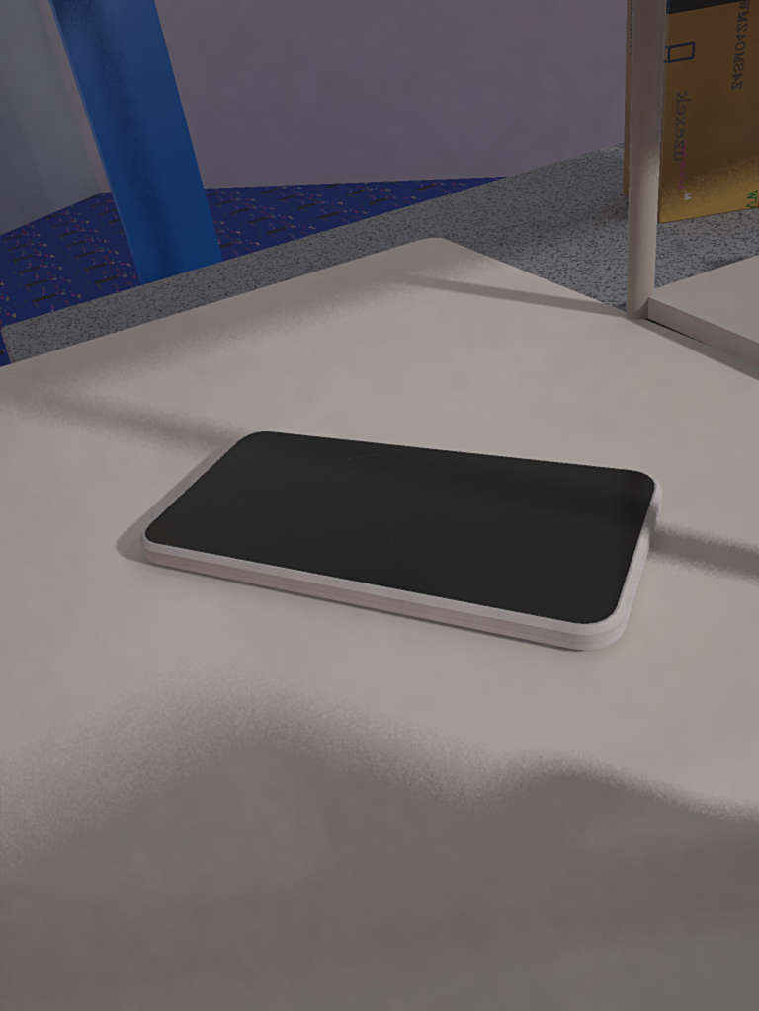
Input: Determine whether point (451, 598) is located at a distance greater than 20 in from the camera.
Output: Nope.
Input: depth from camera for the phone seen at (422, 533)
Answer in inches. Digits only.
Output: 9
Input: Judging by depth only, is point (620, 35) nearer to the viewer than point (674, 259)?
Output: Nope.
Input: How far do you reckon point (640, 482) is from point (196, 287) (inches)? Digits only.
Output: 13
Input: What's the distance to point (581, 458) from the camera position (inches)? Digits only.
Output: 10
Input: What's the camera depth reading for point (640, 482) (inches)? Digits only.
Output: 9
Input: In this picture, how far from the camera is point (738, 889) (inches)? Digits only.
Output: 6
